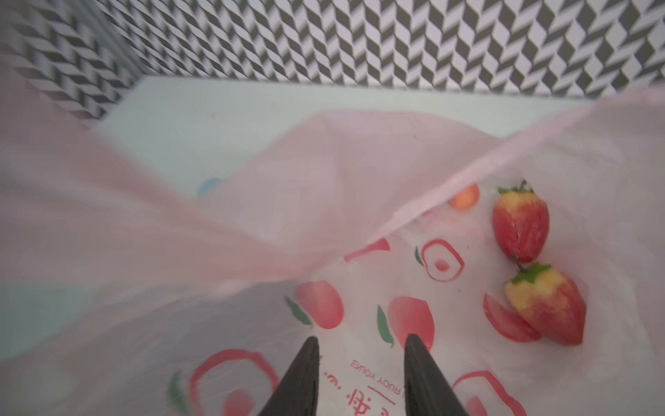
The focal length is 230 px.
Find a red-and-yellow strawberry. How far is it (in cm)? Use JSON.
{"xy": [520, 220], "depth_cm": 23.4}
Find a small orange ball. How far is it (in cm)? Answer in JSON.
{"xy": [465, 200], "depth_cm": 28.1}
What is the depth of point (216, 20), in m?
0.417
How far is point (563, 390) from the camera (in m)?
0.197
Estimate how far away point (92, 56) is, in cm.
47.1
